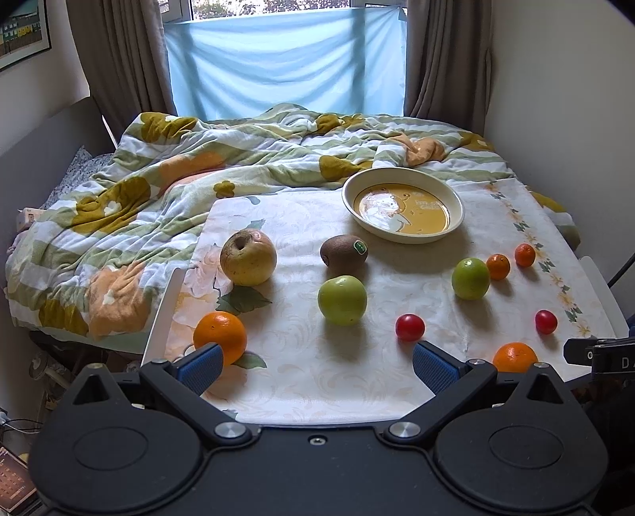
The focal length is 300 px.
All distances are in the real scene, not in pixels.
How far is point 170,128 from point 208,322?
101.9cm

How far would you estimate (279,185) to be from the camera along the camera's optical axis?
2.815 feet

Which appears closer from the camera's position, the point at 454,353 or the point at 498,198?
the point at 454,353

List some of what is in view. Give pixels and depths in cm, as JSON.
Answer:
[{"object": "yellow apple", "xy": [248, 257], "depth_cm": 33.5}, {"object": "cream plate", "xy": [403, 209], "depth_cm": 46.5}, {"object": "flowered cloth", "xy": [302, 369], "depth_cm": 30.0}, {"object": "kiwi", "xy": [343, 250], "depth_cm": 36.1}, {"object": "rumpled flowered quilt", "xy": [159, 191], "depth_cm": 89.0}]

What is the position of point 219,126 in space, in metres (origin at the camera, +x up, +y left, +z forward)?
(0.597, 0.389, 1.018)

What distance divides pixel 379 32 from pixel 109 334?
1.76m

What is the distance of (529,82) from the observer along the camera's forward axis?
79.4 cm

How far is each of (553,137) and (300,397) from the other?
124.1 centimetres

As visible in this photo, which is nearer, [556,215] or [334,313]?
[334,313]

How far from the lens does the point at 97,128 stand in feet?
3.65

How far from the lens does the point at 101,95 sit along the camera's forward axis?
3.408 ft

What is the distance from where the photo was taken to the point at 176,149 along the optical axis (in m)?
0.93

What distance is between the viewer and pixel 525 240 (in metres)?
0.42

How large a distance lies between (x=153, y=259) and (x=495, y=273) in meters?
0.75

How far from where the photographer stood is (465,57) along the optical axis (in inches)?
41.75

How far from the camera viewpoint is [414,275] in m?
0.38

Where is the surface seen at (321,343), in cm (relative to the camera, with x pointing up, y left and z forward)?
(-7.2, -0.4, 32.0)

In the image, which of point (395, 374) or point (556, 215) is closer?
point (395, 374)
